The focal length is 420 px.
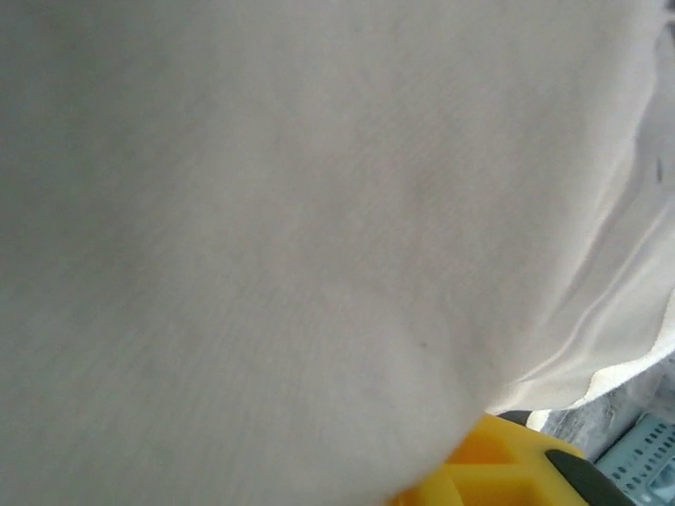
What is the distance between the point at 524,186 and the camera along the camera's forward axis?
9.7 centimetres

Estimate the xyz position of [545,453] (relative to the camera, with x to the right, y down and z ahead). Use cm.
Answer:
(3.1, 3.0, 6.2)

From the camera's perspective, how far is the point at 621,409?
0.42 m

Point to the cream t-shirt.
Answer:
(316, 211)

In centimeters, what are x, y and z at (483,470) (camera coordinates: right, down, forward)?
(2.0, 3.1, 5.8)

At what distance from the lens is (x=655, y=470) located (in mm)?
478

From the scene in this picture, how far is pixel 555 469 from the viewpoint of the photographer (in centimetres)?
5.8

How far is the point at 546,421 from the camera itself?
249 millimetres

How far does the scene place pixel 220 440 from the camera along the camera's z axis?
63 mm

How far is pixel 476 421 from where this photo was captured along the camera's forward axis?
0.238 ft

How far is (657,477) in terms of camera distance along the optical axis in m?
0.47
